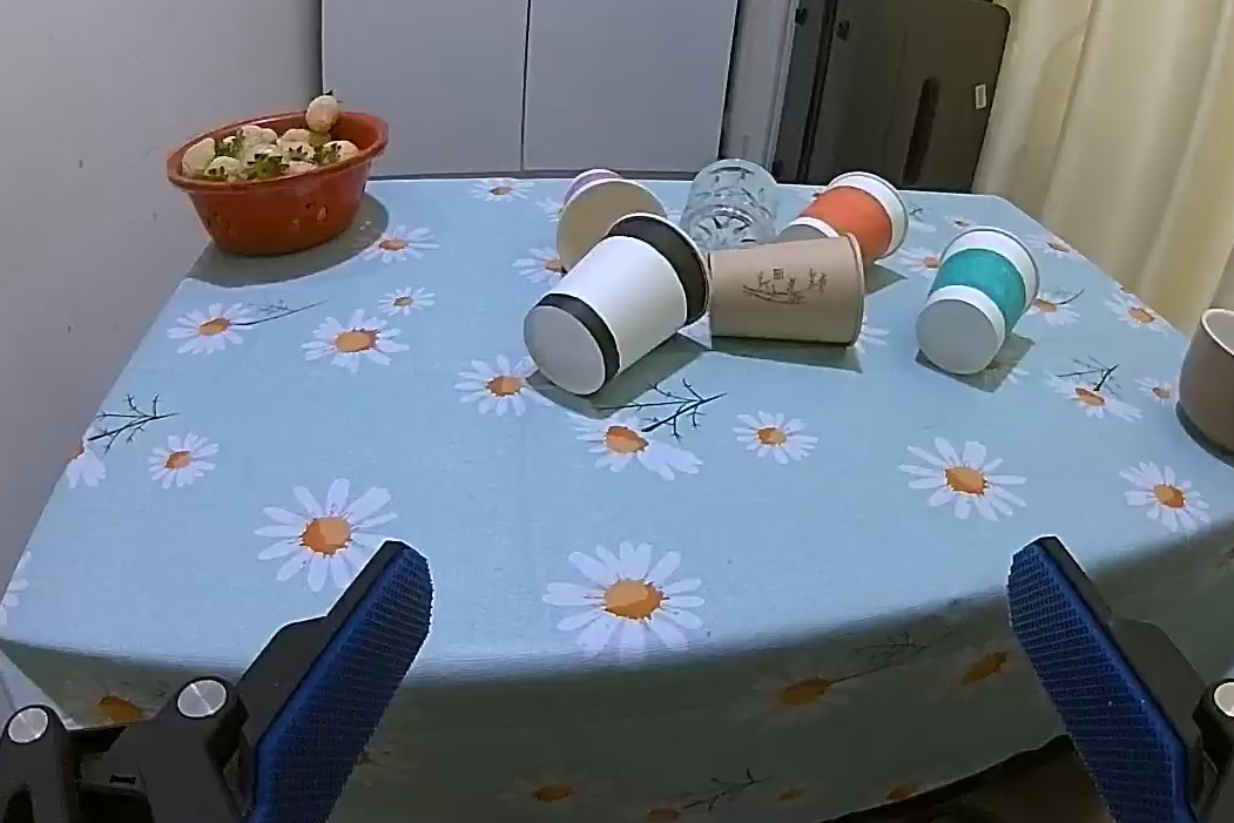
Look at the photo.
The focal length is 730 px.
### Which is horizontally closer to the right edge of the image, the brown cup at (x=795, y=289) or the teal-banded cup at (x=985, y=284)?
the teal-banded cup

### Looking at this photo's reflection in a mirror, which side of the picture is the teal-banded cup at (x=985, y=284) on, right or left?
left

